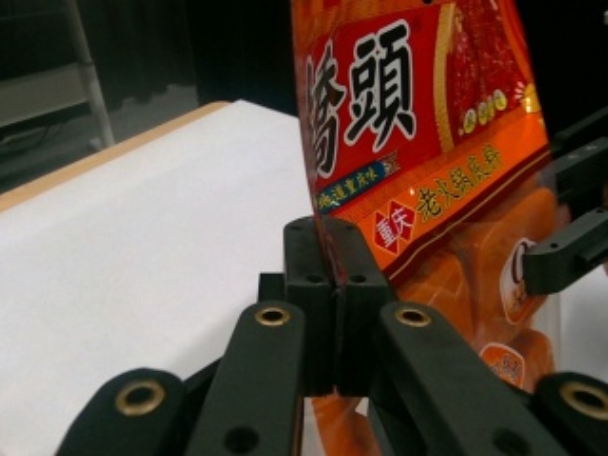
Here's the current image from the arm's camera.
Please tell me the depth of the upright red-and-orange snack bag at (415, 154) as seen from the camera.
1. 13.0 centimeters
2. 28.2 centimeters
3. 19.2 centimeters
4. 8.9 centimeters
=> 1
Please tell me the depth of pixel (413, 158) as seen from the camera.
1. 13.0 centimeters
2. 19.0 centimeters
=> 1
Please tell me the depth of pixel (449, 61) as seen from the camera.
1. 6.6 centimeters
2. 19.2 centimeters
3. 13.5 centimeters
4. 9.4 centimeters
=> 3
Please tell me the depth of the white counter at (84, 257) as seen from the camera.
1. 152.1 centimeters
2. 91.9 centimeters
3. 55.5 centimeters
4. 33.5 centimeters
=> 4
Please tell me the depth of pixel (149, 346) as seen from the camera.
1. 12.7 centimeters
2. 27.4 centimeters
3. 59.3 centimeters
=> 2
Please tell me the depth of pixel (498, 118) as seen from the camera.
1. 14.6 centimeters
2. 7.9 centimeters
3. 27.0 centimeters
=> 1
